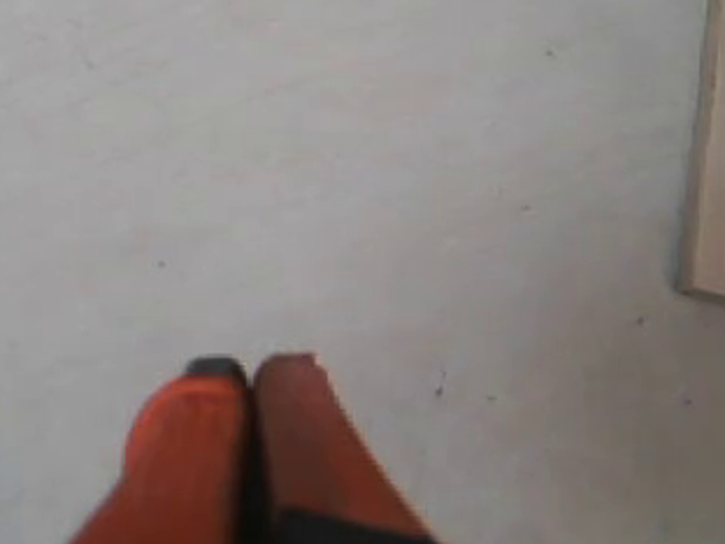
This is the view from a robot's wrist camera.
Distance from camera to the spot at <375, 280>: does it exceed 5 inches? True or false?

True.

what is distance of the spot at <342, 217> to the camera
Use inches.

The spot at <342, 217> sits about 9.1 inches away.

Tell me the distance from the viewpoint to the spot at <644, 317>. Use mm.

Approximately 242 millimeters.

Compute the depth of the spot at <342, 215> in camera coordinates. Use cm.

Looks like 23.2 centimeters.

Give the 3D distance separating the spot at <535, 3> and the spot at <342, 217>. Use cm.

Roughly 6.5 centimeters in a straight line.

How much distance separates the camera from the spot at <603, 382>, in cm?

Depth: 23.7 centimeters.

